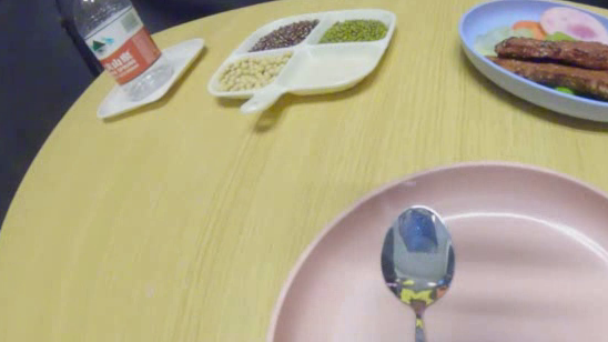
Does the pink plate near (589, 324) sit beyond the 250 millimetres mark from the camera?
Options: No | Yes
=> No
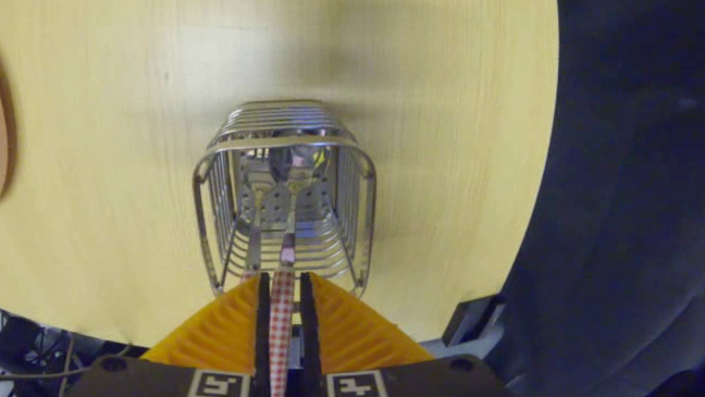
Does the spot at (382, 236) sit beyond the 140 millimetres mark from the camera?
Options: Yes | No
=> Yes
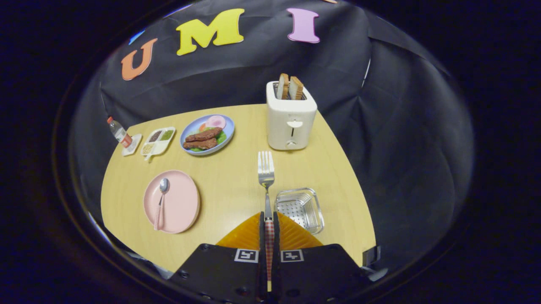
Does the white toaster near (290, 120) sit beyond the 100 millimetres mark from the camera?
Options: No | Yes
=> Yes
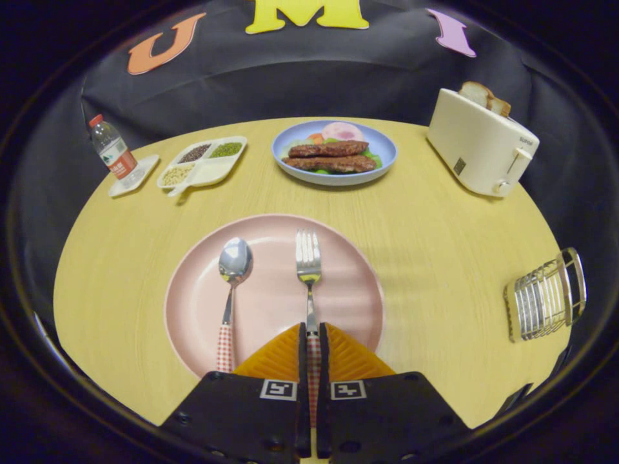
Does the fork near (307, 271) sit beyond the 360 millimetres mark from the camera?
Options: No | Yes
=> No
